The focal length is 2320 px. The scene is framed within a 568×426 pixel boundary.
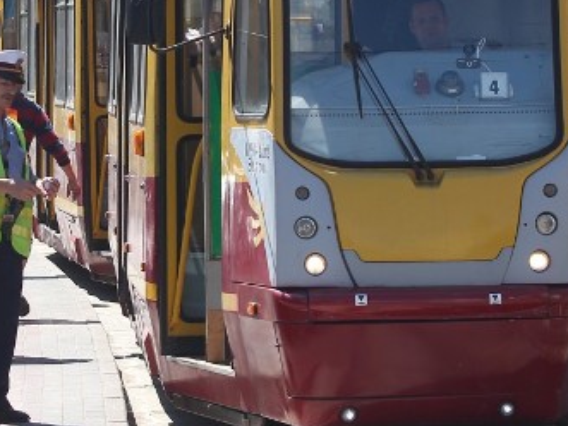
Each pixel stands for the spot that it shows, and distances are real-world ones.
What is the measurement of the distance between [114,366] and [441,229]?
14.7ft

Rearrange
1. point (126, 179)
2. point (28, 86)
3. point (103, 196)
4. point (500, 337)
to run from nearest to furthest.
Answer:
1. point (500, 337)
2. point (126, 179)
3. point (103, 196)
4. point (28, 86)

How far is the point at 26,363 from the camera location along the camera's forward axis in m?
14.7

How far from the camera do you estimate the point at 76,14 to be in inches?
765

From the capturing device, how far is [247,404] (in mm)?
10975

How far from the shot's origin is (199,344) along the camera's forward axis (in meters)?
12.0

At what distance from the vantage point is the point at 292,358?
10.4m

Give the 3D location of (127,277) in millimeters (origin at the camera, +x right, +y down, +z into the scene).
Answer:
(-946, 390, 14054)

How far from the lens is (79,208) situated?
1909 cm

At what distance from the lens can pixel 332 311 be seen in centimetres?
1033

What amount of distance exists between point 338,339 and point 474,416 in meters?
0.77

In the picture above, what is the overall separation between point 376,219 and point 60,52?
10.7 metres

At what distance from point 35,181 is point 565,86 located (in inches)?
113

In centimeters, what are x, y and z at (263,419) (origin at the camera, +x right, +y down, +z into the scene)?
(-10, 99, 1111)

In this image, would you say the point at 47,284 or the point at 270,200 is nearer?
the point at 270,200

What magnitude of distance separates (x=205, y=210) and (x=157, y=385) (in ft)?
6.73

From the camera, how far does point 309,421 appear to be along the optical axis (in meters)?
10.5

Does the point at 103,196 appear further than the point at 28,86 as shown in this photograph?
No

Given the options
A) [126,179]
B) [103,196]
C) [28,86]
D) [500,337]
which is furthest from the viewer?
[28,86]

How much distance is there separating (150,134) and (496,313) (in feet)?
8.23

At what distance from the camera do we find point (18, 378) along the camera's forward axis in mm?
13930

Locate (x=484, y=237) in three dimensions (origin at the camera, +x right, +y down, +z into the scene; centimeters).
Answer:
(91, 11, 1054)

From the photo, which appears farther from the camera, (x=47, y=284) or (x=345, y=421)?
(x=47, y=284)
